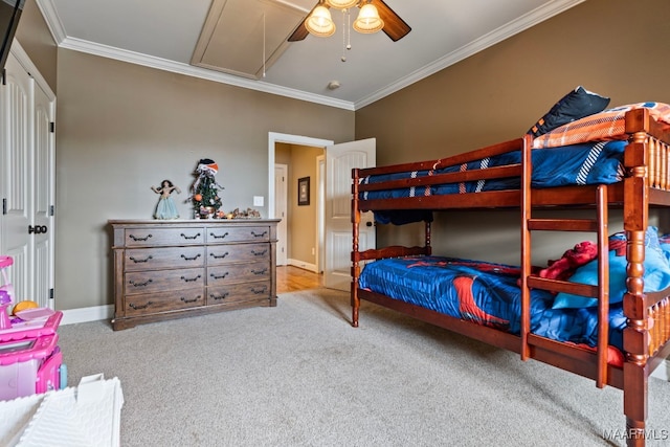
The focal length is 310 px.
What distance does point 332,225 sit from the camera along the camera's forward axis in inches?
169

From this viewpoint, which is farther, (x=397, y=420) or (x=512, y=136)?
(x=512, y=136)

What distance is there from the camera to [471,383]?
1.83m

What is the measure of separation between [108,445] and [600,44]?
3.35m

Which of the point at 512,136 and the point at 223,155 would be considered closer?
the point at 512,136

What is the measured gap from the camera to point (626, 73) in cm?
209

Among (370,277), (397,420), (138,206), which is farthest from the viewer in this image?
(138,206)

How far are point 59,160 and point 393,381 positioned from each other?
133 inches

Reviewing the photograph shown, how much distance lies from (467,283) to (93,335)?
2.94 metres

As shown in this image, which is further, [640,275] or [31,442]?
[640,275]

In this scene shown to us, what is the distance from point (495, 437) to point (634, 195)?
1.15 meters

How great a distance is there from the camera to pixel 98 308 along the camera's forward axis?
304 centimetres

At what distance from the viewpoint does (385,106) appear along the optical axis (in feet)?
13.4

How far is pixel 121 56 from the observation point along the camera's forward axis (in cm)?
310

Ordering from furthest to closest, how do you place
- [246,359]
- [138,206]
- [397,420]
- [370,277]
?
[138,206] → [370,277] → [246,359] → [397,420]

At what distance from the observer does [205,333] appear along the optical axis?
2.63 m

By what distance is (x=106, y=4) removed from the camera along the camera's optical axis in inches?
94.7

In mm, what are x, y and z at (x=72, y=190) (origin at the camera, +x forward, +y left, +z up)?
(2928, 2443, 312)

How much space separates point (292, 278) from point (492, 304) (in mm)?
3574

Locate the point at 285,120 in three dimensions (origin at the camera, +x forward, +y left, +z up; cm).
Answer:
(405, 64, 132)

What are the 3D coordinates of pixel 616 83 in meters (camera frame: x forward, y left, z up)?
(2.14, -1.91, 0.95)

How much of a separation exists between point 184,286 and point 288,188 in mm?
3646

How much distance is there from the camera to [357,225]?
9.41 ft
